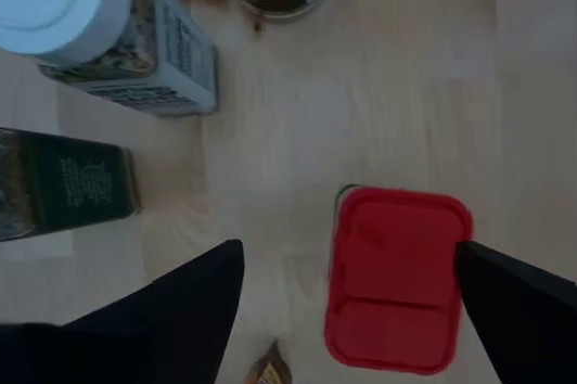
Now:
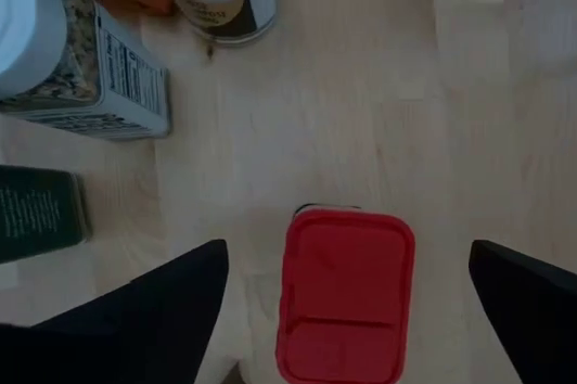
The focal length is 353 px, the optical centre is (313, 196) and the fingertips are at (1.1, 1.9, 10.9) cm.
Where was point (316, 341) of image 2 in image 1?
[364, 321]
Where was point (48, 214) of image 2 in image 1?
[102, 185]
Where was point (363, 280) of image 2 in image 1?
[415, 261]
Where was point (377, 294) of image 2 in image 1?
[430, 276]
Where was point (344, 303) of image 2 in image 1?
[395, 283]
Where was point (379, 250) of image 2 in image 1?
[433, 230]
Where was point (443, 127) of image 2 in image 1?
[497, 108]
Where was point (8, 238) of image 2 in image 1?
[68, 206]
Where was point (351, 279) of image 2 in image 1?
[404, 259]
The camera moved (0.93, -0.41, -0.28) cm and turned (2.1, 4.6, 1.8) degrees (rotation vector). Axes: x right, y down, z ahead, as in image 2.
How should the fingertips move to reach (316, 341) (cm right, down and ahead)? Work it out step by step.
Match in image 1: (364, 321)
Lens distortion: small
Without the rotation = (364, 321) rotated by (-2.1, -4.6, -1.8) degrees = (340, 333)
Disparity in x = 340 - 316 = 24 px
Pixels from centre = 340 - 313 = 27 px
Depth = (focal length × move right - pixels from centre × move ahead) / disparity = (353 × 0.93 - 27 × (-0.28)) / 24 = (328.29 - (-7.56)) / 24 = 335.85 / 24 = 14.0 cm
Right of the camera = (x - centre x) × depth / focal length = (316 - 313) × 14.0 / 353 = 0.1 cm
Down from the camera = (y - centre y) × depth / focal length = (341 - 196) × 14.0 / 353 = 5.8 cm
Offset = (right, down, depth) - fingertips = (0.1, 5.8, 14.0) - (1.1, 1.9, 10.9) = (-1.0, 3.9, 3.1) cm
Would the fingertips close on that exact spot? no
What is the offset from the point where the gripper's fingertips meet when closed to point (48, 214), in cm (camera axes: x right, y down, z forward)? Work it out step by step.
Match in image 1: (102, 185)
Lens distortion: small, but there's too little parallax to triangulate reliably
Depth by eye ≈ 16.9 cm
Right of the camera ≈ -12.9 cm
Down from the camera ≈ 0.9 cm
Offset = (right, down, depth) - fingertips = (-12.9, 0.9, 16.9) - (1.1, 1.9, 10.9) = (-14.0, -1.0, 6.0) cm
Would the fingertips close on that exact spot? no
